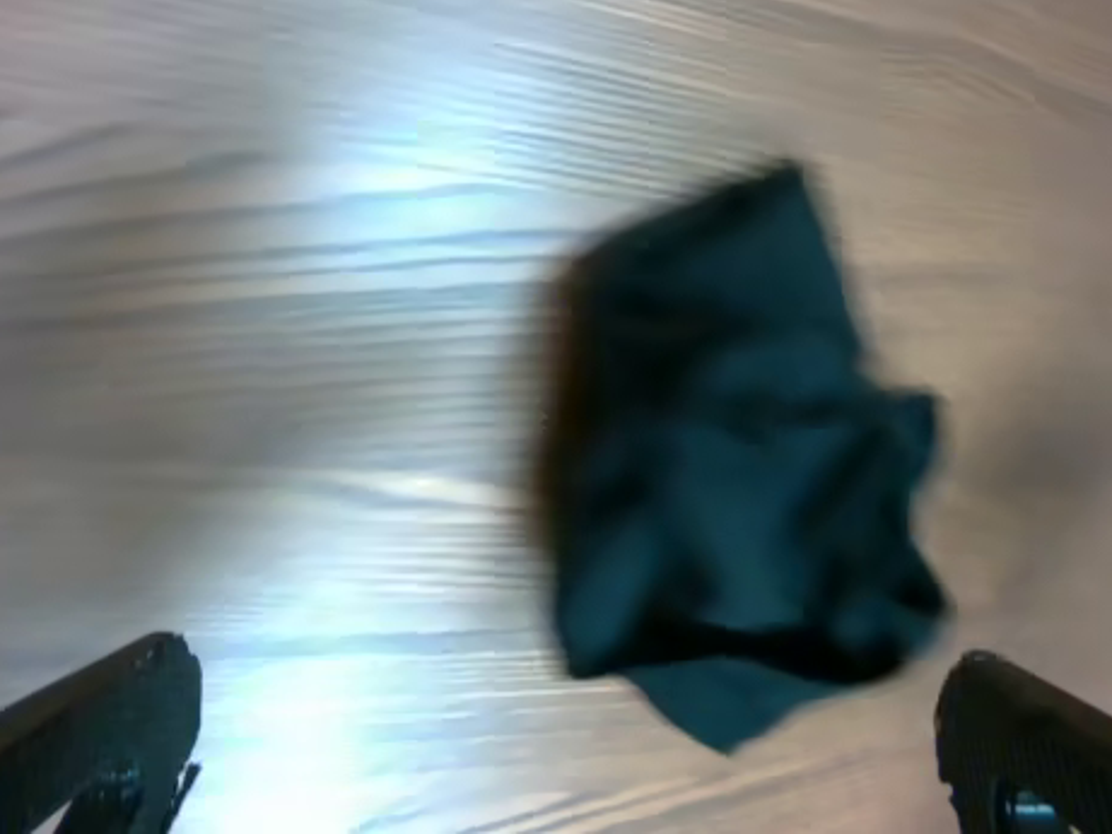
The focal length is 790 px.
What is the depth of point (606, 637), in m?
0.290
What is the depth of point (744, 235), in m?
0.325
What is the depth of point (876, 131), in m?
0.363
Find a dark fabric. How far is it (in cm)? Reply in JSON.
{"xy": [751, 594], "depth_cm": 28.7}
